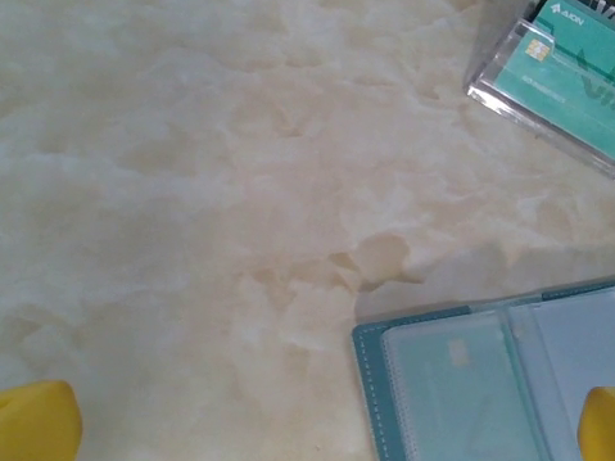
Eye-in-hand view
depth of the spot at pixel (x=491, y=425)
Roughly is fine.
Answer:
It's 21 cm away.
Give me the range from the camera to the spot at pixel (x=613, y=234). Roughly is fine.
Answer:
Approximately 27 cm.
Range to the spot at pixel (x=58, y=103)? Roughly is fine.
Answer:
24 cm.
How much distance separates the camera from the pale card at (x=462, y=407)? Roughly is fine.
Answer:
Somewhere near 21 cm.
How far does the camera sit from the spot at pixel (x=171, y=289)? Roughly is fine.
Answer:
The spot at pixel (x=171, y=289) sits about 21 cm away.
Please determine how far apart the pale card at (x=462, y=407) and the spot at pixel (x=171, y=289) are. Roughly is fine.
Answer:
About 13 cm apart.
For the log: distance between the spot at pixel (x=58, y=103) and the spot at pixel (x=613, y=234)? Roughly is fine.
Answer:
About 29 cm.
